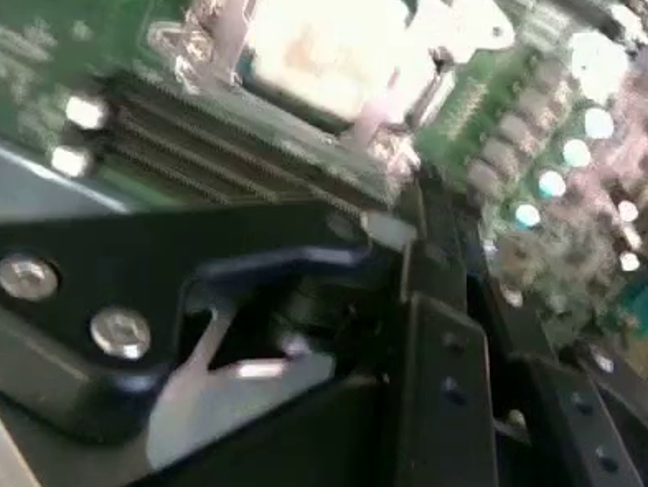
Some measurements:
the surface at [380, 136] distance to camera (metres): 0.22
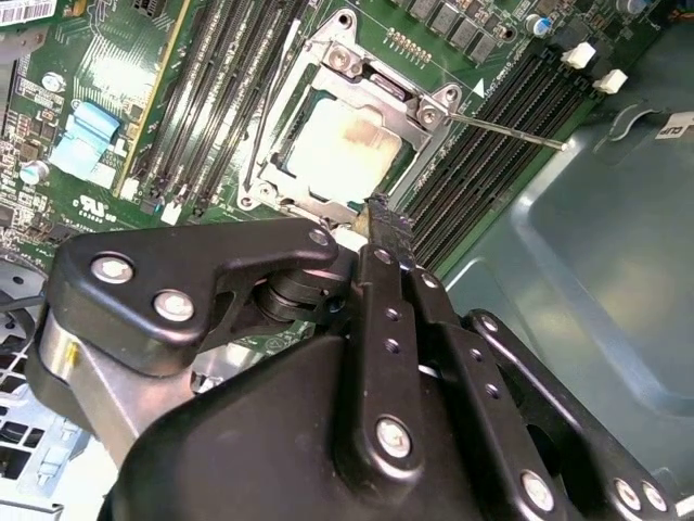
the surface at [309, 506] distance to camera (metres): 0.06
